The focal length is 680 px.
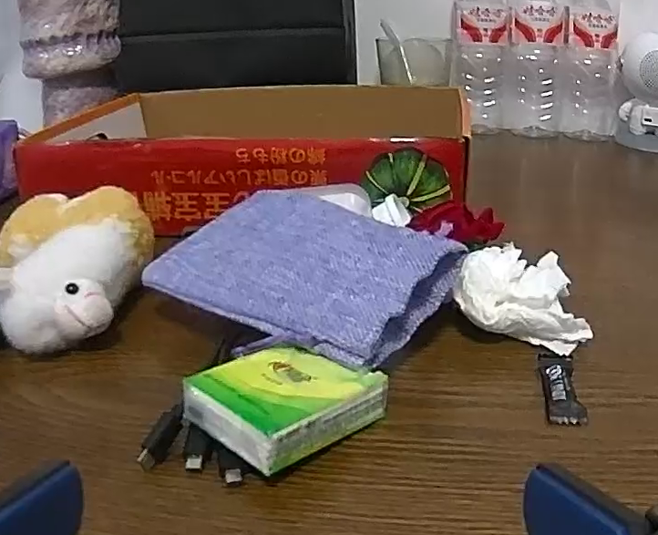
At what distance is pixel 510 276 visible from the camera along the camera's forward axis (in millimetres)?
332

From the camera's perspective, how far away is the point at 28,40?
718mm

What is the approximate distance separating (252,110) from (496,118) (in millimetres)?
289

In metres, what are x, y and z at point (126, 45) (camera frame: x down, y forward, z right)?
(-0.252, 0.710, -0.225)

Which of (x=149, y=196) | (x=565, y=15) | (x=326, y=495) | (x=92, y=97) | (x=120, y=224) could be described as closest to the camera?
(x=326, y=495)

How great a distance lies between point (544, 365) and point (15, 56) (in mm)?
857

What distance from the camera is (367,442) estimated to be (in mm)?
259

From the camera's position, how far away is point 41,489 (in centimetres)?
10.4

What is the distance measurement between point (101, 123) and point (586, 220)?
1.419ft

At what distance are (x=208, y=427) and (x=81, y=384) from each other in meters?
0.09

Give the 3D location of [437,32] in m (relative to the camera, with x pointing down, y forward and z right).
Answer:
(-0.280, 0.768, 0.130)

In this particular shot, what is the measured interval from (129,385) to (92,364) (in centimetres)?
3.0

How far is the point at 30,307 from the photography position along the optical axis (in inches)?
12.12

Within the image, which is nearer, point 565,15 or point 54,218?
point 54,218

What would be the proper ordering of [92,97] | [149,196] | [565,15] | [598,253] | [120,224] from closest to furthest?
[120,224] < [598,253] < [149,196] < [565,15] < [92,97]

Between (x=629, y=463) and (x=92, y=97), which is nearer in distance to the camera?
(x=629, y=463)

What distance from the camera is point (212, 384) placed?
0.25 meters

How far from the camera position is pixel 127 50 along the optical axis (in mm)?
712

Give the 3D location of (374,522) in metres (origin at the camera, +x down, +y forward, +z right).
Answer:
(0.087, 0.219, 0.016)

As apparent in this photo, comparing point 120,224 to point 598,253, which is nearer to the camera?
point 120,224

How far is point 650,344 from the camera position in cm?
32.0

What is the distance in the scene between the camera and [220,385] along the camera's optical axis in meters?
0.25

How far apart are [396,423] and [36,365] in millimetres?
181
